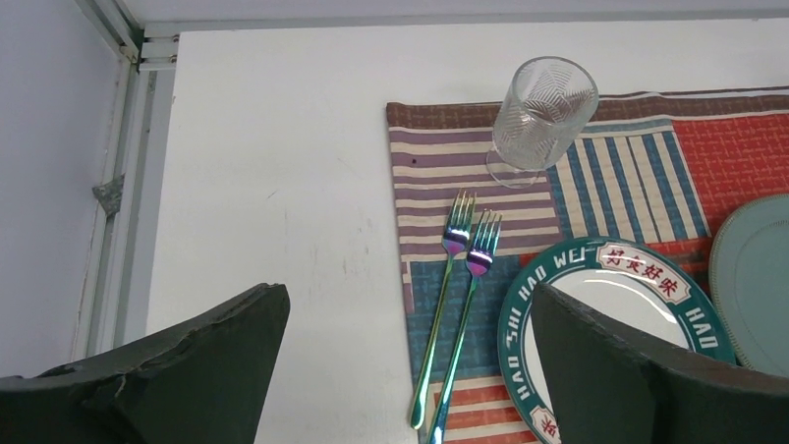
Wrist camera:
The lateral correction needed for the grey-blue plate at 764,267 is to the right.
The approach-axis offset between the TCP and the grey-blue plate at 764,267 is 0.16 metres.
